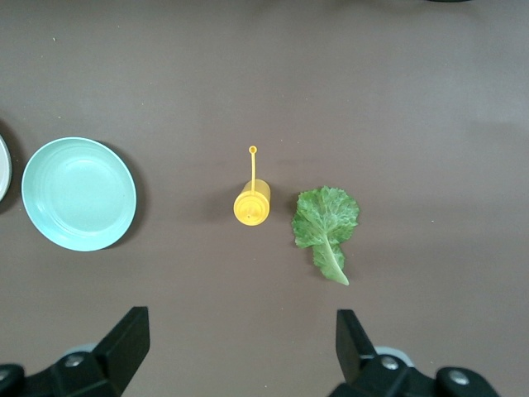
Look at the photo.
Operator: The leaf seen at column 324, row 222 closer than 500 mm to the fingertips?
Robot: yes
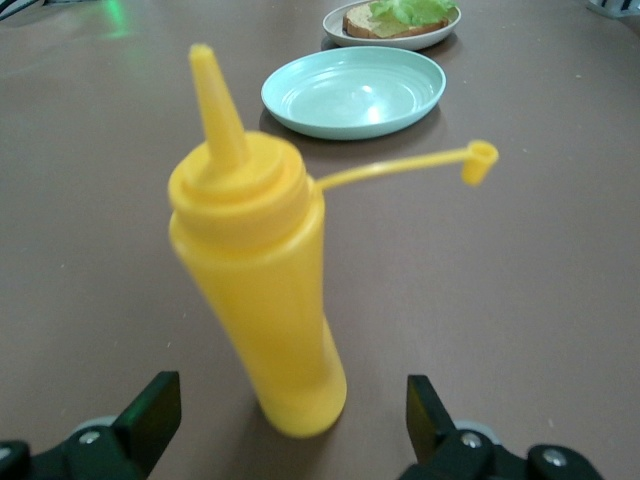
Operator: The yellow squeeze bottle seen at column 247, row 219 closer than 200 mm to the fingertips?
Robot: yes
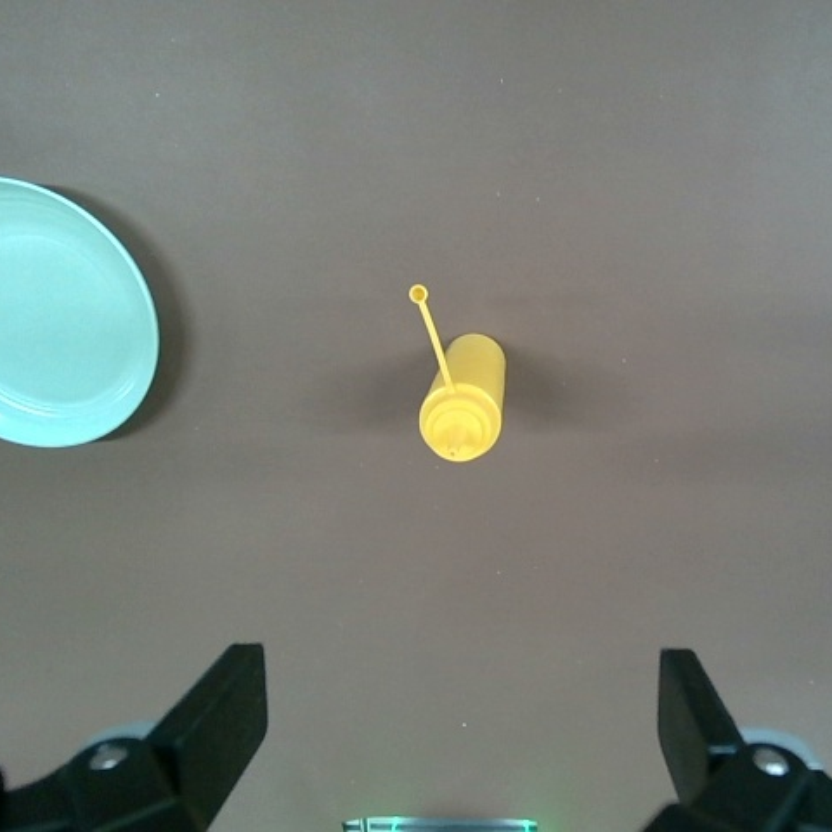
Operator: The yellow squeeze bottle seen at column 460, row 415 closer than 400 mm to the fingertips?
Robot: yes
